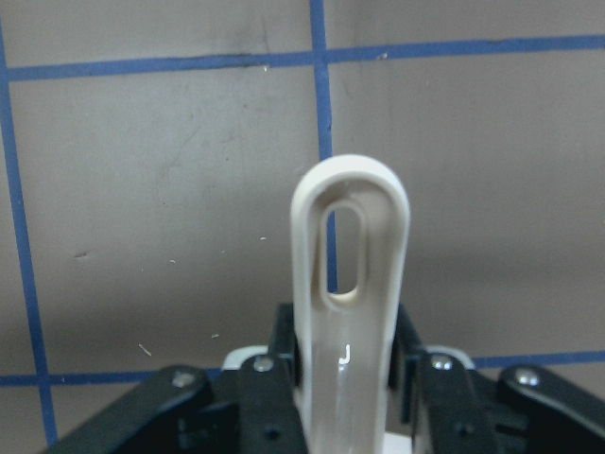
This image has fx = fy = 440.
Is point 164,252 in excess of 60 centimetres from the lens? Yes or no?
no

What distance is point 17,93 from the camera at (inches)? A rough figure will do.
about 13 inches

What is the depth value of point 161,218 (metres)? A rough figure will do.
about 0.33 metres

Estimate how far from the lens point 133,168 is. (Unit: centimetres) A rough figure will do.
about 33 centimetres

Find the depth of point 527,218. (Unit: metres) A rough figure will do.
about 0.33 metres

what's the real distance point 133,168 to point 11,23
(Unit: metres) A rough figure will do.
about 0.14 metres

